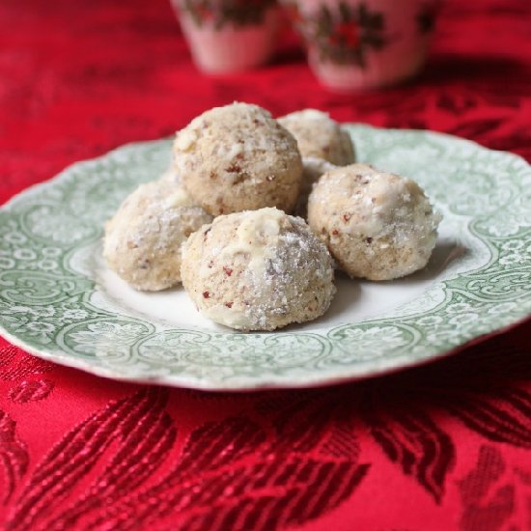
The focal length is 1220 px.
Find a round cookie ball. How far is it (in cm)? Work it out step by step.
Position in the image: (258, 270)
Edges: (182, 263), (333, 278)
Size in the image = √((333 − 182)² + (278 − 263)²) = 152 px
Actual size ≈ 3.9 cm
Distance from the camera = focal length × actual size ÷ size in the image = 1220 × 3.9 ÷ 152 = 31.3 cm
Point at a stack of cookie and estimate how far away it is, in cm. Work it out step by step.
Position in the image: (257, 225)
Edges: (106, 228), (431, 210)
Size in the image = √((431 − 106)² + (228 − 210)²) = 325 px
Actual size ≈ 9.0 cm
Distance from the camera = focal length × actual size ÷ size in the image = 1220 × 9.0 ÷ 325 = 33.8 cm
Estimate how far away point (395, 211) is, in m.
0.331
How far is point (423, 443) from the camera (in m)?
0.276
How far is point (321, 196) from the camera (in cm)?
34.1
